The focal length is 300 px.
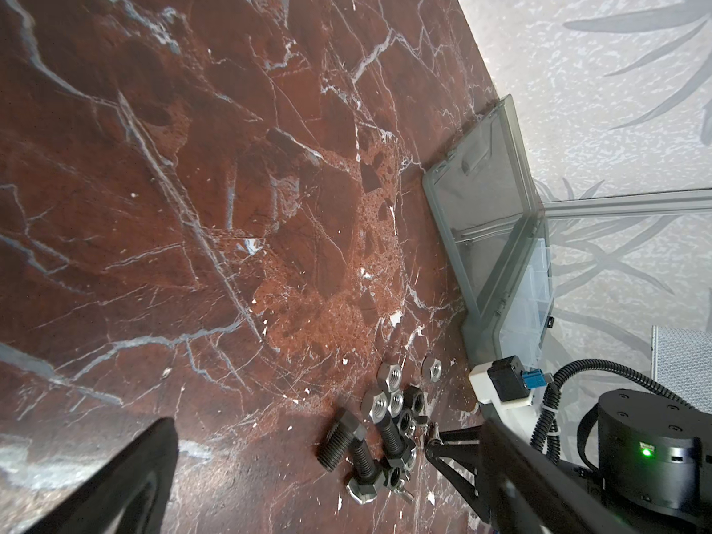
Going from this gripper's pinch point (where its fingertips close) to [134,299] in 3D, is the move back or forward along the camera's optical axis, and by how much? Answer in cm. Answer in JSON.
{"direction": "forward", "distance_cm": 4.3}

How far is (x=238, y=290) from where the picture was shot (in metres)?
0.179

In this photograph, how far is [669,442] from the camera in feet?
0.777

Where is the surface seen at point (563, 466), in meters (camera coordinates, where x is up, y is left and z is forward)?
(-0.176, -0.194, 0.301)

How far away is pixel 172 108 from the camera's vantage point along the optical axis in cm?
14.6

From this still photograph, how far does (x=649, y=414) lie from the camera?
0.851ft

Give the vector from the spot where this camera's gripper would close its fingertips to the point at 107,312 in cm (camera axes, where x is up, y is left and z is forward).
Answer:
(3.1, 10.6, 3.6)

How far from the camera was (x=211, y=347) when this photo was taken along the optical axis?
16.8 centimetres

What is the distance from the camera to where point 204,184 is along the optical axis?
161 millimetres

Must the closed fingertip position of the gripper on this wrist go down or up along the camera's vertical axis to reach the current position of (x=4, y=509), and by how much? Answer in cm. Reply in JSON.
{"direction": "down", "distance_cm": 3.9}

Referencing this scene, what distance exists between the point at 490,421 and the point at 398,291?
22.1cm

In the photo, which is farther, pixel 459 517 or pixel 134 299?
pixel 459 517

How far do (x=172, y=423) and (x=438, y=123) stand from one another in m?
0.374

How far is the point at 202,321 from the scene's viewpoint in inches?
6.42

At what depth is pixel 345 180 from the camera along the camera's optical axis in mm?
245

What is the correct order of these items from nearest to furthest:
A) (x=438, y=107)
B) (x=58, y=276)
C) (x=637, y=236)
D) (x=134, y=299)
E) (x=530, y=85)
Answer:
(x=58, y=276) → (x=134, y=299) → (x=438, y=107) → (x=530, y=85) → (x=637, y=236)

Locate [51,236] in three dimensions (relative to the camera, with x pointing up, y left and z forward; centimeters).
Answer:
(1.2, 12.7, 11.3)

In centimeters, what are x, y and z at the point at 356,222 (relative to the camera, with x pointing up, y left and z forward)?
(3.6, 0.1, 25.9)

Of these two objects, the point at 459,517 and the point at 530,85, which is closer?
the point at 459,517

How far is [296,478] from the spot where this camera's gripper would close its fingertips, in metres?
0.164

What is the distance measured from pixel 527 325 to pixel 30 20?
57.3 centimetres

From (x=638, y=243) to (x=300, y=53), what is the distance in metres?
0.842

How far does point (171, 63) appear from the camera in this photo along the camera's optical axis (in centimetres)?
14.5

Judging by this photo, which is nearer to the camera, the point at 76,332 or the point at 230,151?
the point at 76,332

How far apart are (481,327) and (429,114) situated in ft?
0.853

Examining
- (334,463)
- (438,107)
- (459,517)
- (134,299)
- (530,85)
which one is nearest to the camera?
(134,299)

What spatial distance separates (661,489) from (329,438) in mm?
249
